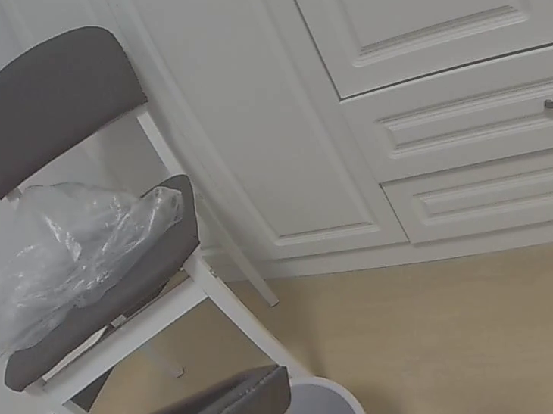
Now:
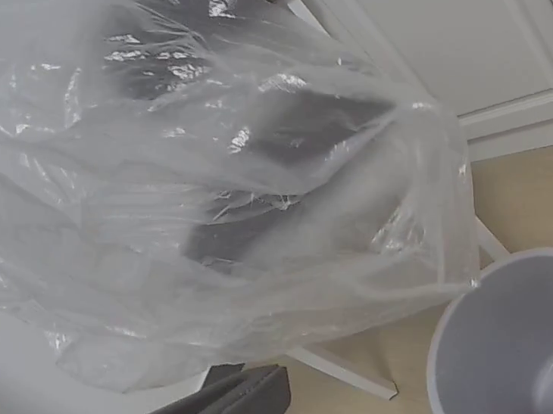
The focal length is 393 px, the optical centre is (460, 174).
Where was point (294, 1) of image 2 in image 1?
[143, 115]
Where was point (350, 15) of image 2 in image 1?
[193, 134]
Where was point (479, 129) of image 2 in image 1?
[303, 249]
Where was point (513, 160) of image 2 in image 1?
[334, 280]
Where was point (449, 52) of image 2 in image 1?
[277, 181]
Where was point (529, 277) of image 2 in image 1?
[305, 399]
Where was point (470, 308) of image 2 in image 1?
out of view
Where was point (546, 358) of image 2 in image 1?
out of view
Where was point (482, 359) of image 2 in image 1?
out of view
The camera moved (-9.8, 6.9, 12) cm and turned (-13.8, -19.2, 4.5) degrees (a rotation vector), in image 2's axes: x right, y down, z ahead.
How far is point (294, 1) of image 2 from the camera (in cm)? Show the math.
In image 1: (143, 115)
Lens distortion: too large to triangulate
Estimated depth ≈ 66.0 cm
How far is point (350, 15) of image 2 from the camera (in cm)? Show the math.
In image 1: (193, 134)
Lens distortion: too large to triangulate
Estimated depth ≈ 73.5 cm
